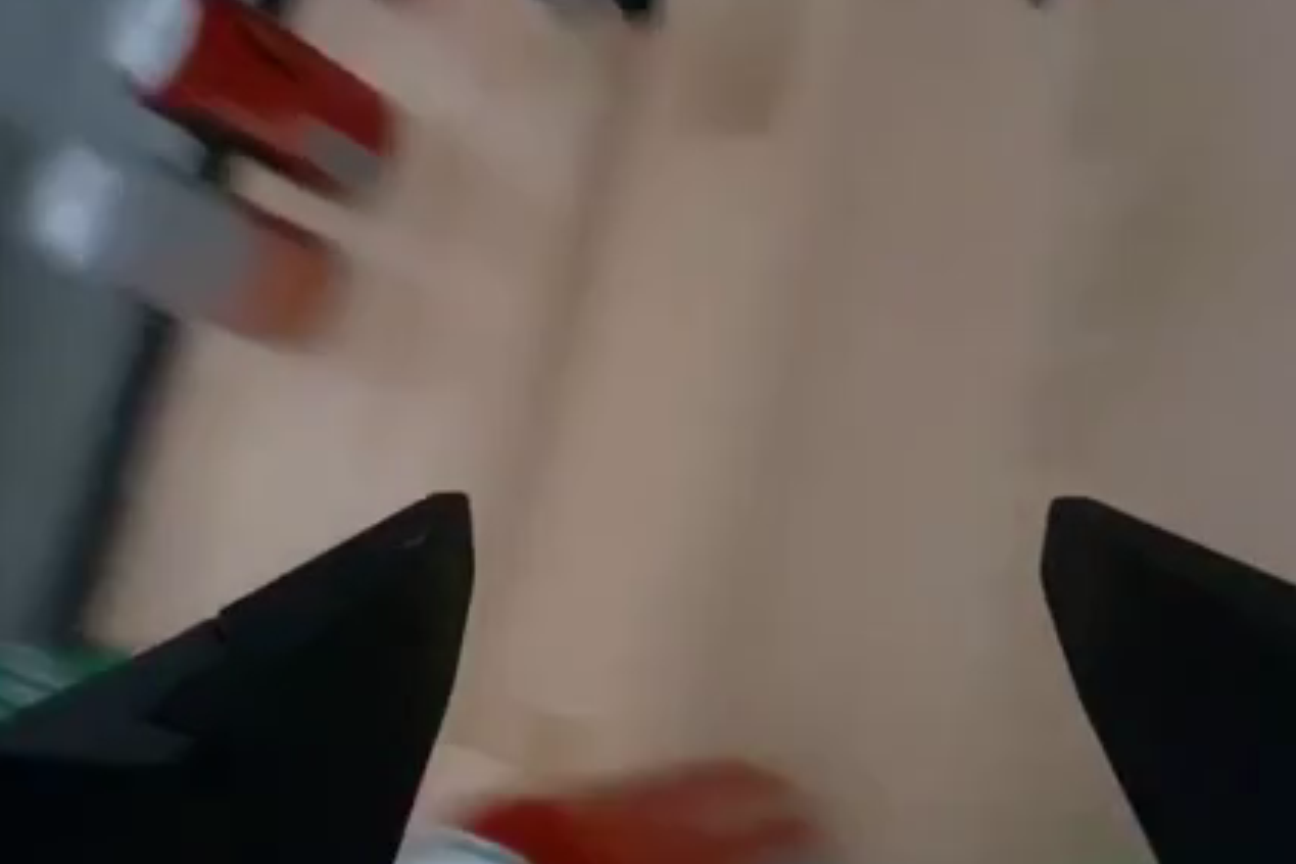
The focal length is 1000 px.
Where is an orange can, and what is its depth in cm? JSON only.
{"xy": [225, 72], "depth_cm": 42.4}
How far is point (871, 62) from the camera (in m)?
0.337
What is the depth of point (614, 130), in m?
0.442
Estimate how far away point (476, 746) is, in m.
0.395
